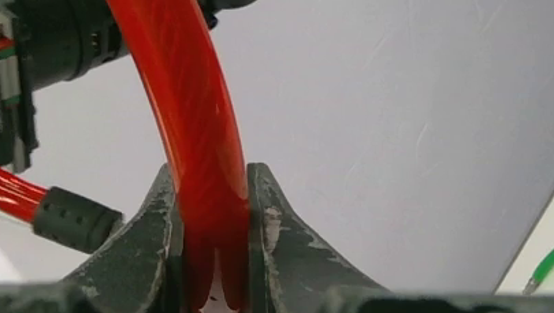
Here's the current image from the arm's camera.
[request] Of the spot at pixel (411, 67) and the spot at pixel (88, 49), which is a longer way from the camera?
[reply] I think the spot at pixel (411, 67).
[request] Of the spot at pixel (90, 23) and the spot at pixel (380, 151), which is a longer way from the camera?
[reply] I think the spot at pixel (380, 151).
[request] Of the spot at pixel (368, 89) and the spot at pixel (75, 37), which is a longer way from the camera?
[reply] I think the spot at pixel (368, 89).
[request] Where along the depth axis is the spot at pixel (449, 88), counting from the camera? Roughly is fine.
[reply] 82 centimeters from the camera.
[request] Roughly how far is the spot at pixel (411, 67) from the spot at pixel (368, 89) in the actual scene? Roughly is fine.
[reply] I get 7 centimeters.
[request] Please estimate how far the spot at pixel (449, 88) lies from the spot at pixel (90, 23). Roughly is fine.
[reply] It's about 64 centimeters.
